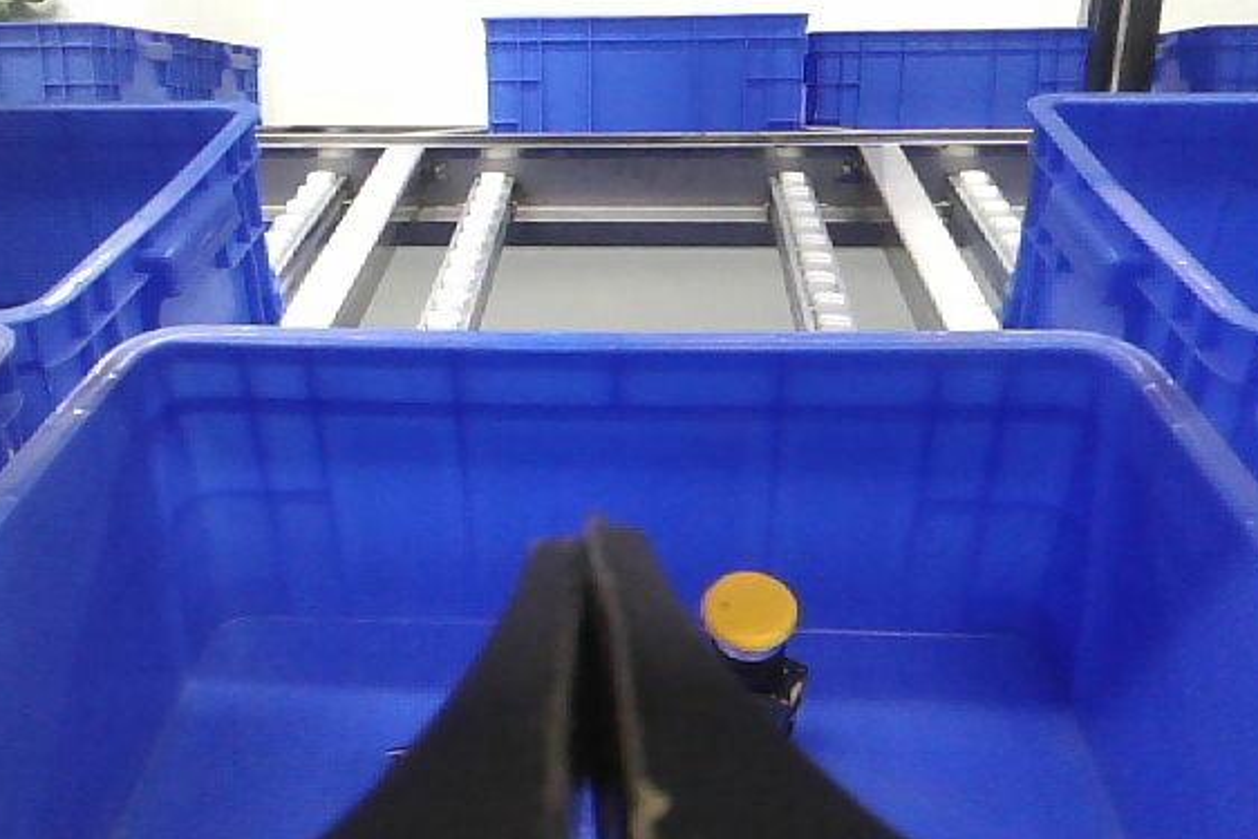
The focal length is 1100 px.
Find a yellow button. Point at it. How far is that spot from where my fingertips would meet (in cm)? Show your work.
Where the fingertips would meet: pixel (594, 616), depth ~ 11.7 cm
Yellow button: pixel (748, 607), depth ~ 44.0 cm
Ahead = object depth - fingertip depth = 44.0 - 11.7 = 32.3 cm
Right of the fingertips ~ 7.0 cm
Down from the fingertips ~ 8.5 cm
Total distance = sqrt(ahead**2 + right**2 + down**2) = sqrt(32.3**2 + 7.0**2 + 8.5**2) = 34.1 cm
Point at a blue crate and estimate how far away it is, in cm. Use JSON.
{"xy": [231, 576], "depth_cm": 53.4}
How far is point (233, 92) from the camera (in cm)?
194.9
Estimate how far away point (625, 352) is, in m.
0.462
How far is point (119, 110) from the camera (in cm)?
77.5
